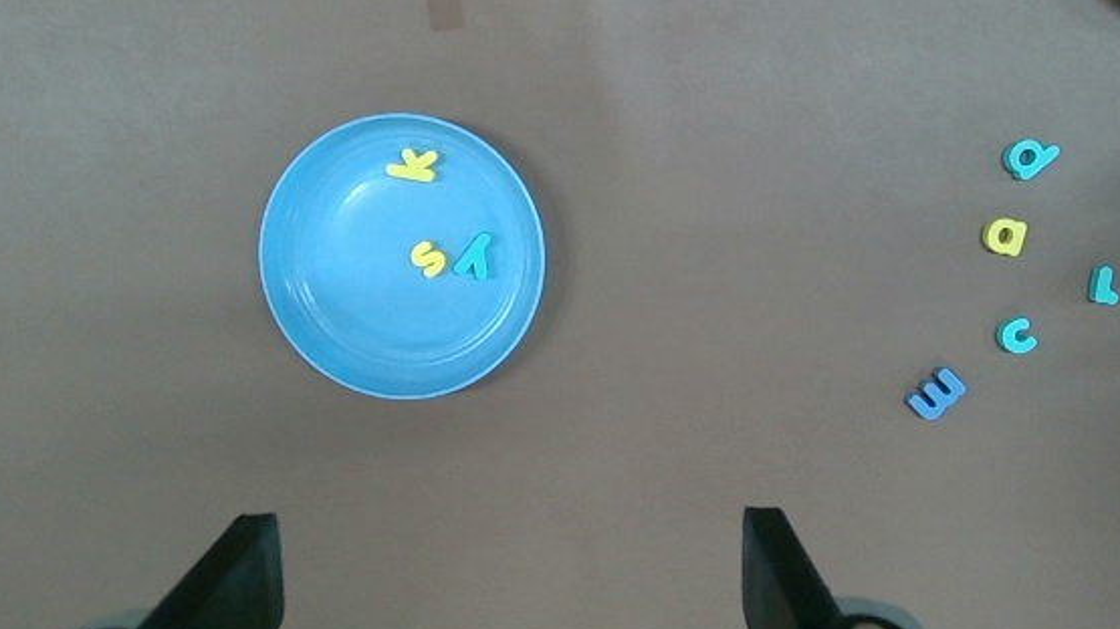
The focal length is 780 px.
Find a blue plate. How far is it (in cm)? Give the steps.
Pixel: (400, 333)
Opposite edges: (402, 113), (402, 398)
Size in pixels = 398 - 113 = 285 px
Real size: about 19.9 cm
Distance from the camera = focal length * real size / size in pixels = 780 * 19.9 / 285 = 54.5 cm
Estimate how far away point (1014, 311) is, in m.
0.550
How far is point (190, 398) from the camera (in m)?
0.578
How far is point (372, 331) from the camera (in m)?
0.563
